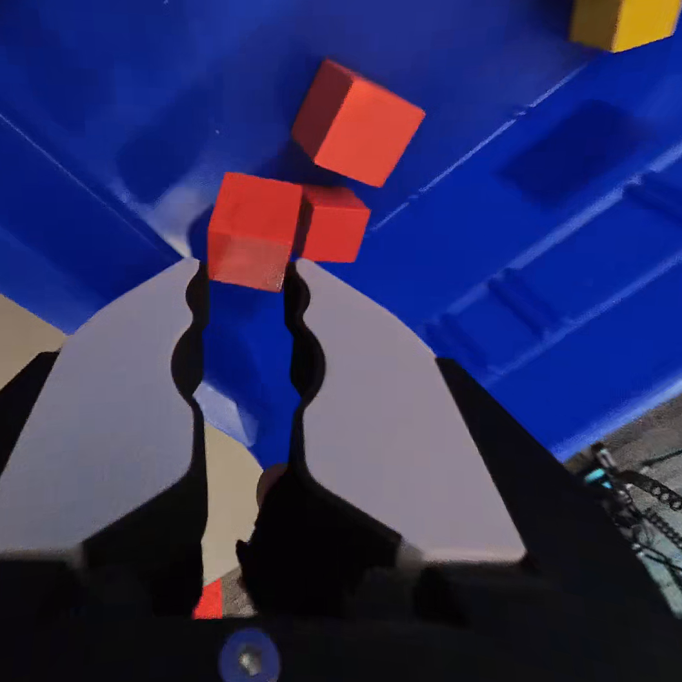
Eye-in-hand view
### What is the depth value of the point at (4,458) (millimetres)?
68 millimetres

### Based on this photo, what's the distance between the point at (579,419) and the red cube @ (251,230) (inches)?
3.8 inches

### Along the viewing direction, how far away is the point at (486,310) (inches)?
6.7 inches

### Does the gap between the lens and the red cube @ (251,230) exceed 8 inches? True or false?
false

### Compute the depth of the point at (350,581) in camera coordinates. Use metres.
0.077 metres

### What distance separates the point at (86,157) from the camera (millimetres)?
144 millimetres

